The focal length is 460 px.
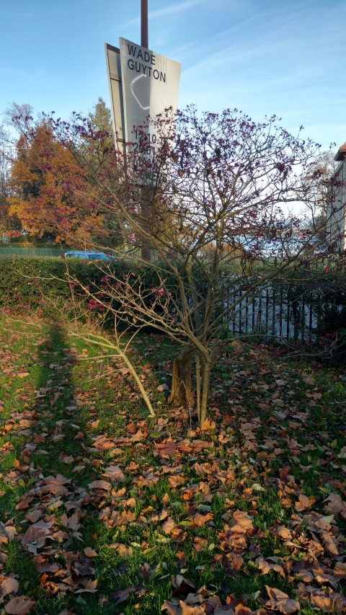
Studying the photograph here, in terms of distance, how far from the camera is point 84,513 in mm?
3160

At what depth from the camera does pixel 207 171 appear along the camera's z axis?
430cm

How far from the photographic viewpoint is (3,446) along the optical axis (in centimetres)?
426

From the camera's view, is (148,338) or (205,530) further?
(148,338)

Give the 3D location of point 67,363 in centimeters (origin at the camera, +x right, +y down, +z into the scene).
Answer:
(-160, 84, 702)

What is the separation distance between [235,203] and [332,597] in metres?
3.29

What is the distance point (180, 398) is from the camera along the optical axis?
5.07 m

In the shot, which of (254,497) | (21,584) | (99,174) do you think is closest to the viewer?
(21,584)

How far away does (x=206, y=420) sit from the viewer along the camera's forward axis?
14.8 ft

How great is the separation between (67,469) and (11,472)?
0.44 metres

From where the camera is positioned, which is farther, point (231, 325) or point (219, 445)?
point (231, 325)

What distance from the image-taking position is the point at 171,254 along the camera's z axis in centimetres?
467

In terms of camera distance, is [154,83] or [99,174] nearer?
[99,174]

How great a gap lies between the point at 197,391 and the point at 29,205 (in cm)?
2130

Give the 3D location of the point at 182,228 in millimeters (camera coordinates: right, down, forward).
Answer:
(93, -819, 4789)

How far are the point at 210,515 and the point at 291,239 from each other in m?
2.89

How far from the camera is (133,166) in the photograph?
4.57 metres

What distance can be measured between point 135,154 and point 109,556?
3707 mm

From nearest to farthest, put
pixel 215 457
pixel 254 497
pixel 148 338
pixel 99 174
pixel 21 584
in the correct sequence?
pixel 21 584 < pixel 254 497 < pixel 215 457 < pixel 99 174 < pixel 148 338

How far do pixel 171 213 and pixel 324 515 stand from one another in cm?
294

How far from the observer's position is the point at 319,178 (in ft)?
15.5

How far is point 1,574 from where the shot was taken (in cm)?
258

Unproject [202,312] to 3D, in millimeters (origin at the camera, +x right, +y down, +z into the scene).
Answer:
(457, 79, 7266)
